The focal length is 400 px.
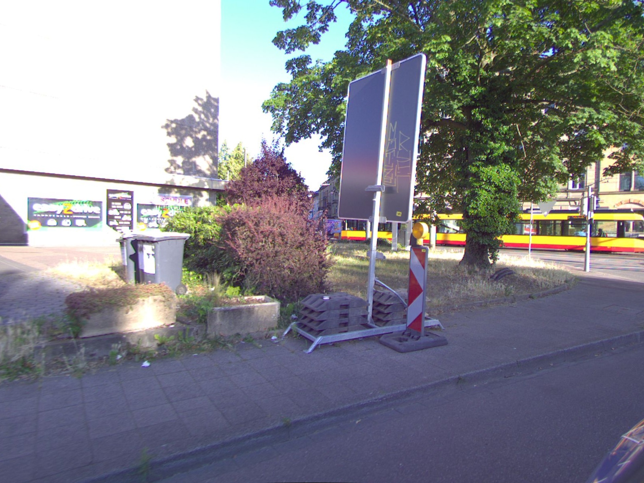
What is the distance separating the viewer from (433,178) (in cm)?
1550

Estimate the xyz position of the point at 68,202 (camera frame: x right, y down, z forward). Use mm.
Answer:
(-13236, -1958, 20575)

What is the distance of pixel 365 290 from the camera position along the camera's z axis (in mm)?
7480

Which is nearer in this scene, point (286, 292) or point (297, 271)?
point (286, 292)

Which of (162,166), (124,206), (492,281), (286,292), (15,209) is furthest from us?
(162,166)

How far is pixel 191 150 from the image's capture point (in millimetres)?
25423

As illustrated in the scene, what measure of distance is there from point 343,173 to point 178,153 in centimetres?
2138

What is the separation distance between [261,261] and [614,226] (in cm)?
3294

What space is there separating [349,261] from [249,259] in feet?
24.1

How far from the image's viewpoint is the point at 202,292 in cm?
700

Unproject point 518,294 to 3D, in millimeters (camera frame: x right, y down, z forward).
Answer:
(3981, 1043, 8217)

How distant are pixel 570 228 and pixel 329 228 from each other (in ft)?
104

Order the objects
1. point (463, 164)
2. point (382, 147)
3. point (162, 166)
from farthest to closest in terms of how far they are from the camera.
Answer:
1. point (162, 166)
2. point (463, 164)
3. point (382, 147)

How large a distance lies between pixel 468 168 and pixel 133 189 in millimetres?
18980

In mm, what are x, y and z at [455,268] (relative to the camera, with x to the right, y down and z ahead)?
(3567, 693, 10767)

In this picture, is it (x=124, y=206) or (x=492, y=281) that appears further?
(x=124, y=206)

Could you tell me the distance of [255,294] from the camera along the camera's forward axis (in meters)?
6.22

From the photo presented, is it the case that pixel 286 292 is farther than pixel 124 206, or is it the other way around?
pixel 124 206

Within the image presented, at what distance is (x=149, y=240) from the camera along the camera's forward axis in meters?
6.45

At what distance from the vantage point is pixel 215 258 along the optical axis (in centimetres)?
813

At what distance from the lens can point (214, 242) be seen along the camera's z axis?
7.81 metres

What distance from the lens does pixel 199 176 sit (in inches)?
1002

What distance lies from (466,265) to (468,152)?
317cm
